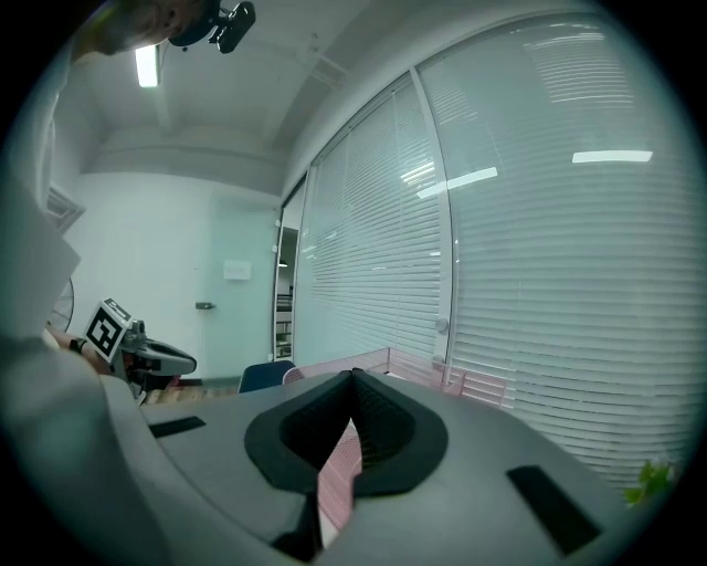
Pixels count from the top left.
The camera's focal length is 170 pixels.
Give the 3D distance separating the point at (293, 165) and the pink organizer at (370, 362). Roughly is fine.
=> ~240 cm
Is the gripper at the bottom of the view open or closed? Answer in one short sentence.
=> The gripper looks closed, with its black fingertips together.
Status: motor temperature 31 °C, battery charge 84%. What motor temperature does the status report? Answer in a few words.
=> 31 °C
Judging from the image, how far is the point at (474, 297) from the point at (322, 237)? Roughly is fine.
=> ~90 cm
Is the point at (474, 297) at a shallower depth than the pink organizer at (370, 362)?
=> yes
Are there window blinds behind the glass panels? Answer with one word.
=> Yes
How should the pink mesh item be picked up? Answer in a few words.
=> Gently, by its rim
Work out which of the point at (298, 276) and the point at (454, 357) is closer to the camera.
=> the point at (454, 357)
